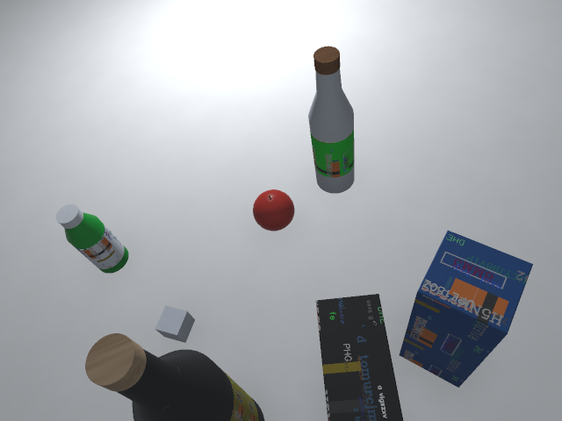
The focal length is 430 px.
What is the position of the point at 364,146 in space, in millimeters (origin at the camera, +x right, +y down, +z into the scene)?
(139, -105, 705)

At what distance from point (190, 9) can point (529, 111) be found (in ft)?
2.559

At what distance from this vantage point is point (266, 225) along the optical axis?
608 mm

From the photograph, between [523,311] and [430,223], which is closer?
[523,311]

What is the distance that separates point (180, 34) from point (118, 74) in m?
0.171

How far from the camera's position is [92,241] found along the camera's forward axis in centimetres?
57.4

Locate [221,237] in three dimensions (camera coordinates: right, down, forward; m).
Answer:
(-0.090, 0.041, 0.648)

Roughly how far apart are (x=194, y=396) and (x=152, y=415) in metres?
0.031

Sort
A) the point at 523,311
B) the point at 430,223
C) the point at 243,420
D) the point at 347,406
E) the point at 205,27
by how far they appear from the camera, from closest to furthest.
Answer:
the point at 347,406 → the point at 243,420 → the point at 523,311 → the point at 430,223 → the point at 205,27

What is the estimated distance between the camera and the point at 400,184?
65.2cm

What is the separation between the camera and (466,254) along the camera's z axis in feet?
1.203

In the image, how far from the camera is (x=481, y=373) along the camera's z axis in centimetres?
49.0

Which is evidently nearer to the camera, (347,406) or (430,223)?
(347,406)

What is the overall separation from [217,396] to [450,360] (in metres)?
0.243

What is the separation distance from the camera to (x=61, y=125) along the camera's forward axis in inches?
33.64

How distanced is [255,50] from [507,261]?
704 mm

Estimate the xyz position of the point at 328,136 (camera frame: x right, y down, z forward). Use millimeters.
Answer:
(63, -97, 558)

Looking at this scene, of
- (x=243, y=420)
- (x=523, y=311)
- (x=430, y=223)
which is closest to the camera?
(x=243, y=420)

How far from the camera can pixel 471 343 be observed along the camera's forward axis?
375mm

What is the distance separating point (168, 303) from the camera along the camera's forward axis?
599mm

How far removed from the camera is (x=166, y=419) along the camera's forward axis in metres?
0.303

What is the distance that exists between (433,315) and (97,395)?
429 millimetres
